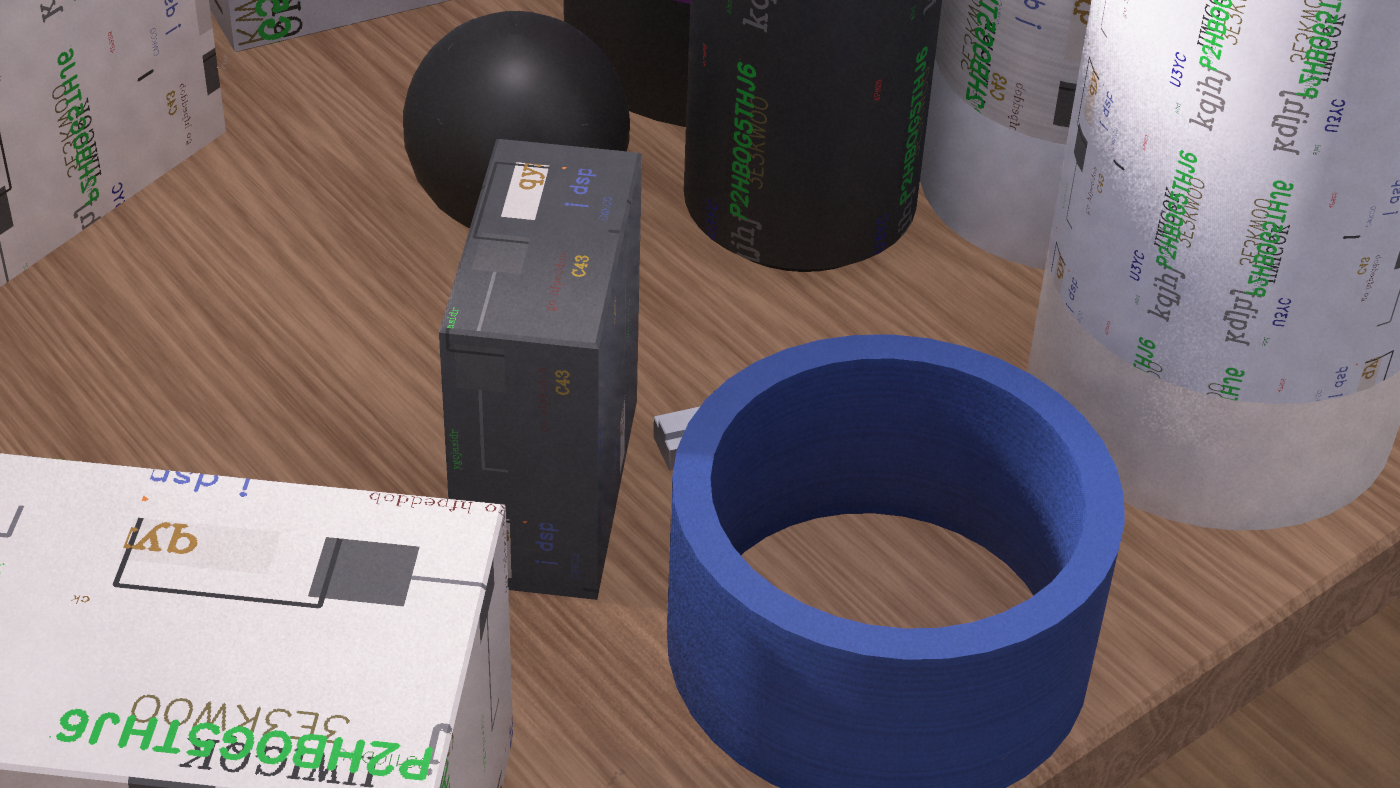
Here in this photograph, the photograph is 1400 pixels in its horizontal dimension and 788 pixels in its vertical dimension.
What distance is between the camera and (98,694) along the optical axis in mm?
405

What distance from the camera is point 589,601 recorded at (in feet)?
1.699

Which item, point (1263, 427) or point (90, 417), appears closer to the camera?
point (1263, 427)

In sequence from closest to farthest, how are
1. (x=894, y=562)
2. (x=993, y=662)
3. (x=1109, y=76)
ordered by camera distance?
1. (x=993, y=662)
2. (x=1109, y=76)
3. (x=894, y=562)

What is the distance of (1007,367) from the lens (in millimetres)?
506

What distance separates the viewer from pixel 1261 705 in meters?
1.340

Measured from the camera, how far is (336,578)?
0.426 metres

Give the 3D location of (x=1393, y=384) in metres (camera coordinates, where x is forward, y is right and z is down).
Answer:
(0.524, 0.153, -0.002)

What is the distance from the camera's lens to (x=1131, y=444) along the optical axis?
0.533 meters

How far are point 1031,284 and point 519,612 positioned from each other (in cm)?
16.7

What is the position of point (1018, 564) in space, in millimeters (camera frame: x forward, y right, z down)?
(525, 71, 38)

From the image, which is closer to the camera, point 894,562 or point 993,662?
point 993,662

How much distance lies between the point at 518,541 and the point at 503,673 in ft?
0.161

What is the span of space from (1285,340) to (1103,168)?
2.07 inches

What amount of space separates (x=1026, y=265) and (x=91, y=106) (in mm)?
237

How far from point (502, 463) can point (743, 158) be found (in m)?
0.121

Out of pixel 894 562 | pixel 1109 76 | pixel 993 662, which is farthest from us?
pixel 894 562

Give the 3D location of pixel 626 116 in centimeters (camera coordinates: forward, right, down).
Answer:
(58.9, -1.8, -6.9)

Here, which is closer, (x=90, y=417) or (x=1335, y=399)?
(x=1335, y=399)

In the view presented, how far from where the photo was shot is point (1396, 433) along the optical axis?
55.6cm

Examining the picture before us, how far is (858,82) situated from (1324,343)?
12.5cm

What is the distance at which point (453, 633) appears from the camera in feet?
1.371

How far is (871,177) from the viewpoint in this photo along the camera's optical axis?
57.7 cm
